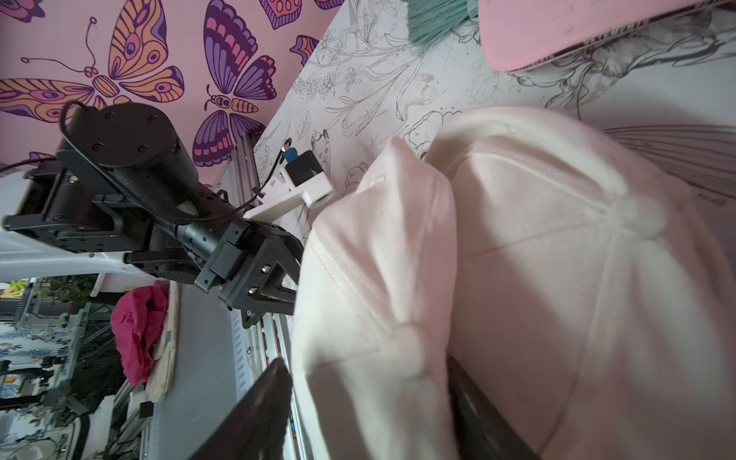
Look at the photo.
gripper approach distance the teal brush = 26 centimeters
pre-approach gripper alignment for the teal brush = right by 7 centimeters, up by 15 centimeters
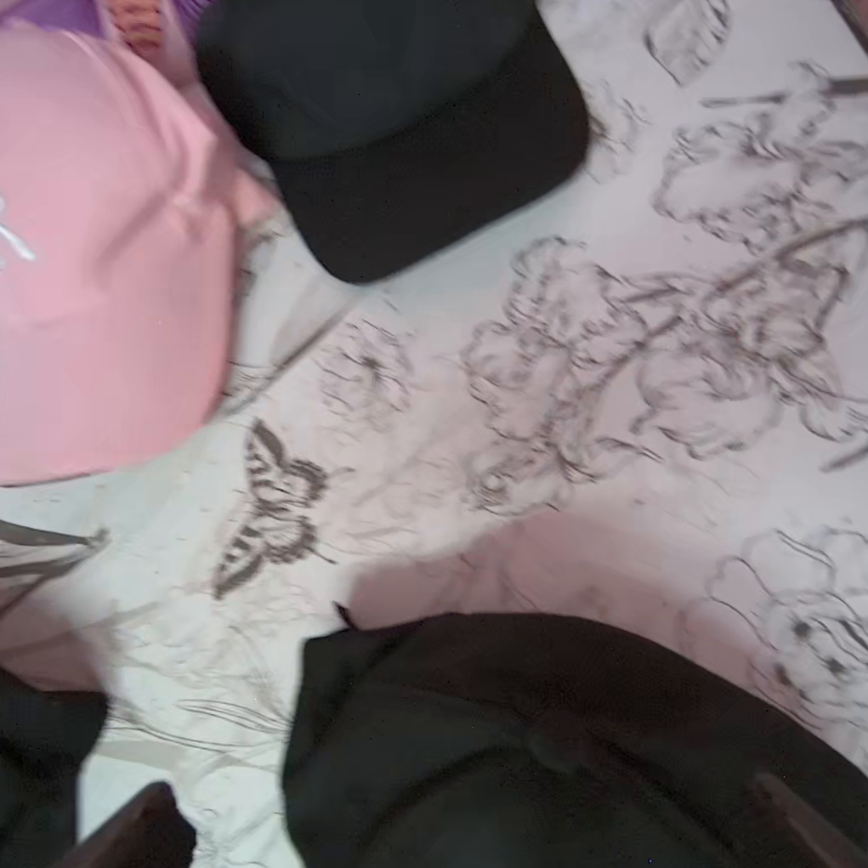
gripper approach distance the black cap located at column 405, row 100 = 30 centimeters
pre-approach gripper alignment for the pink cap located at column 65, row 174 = left by 18 centimeters, up by 9 centimeters
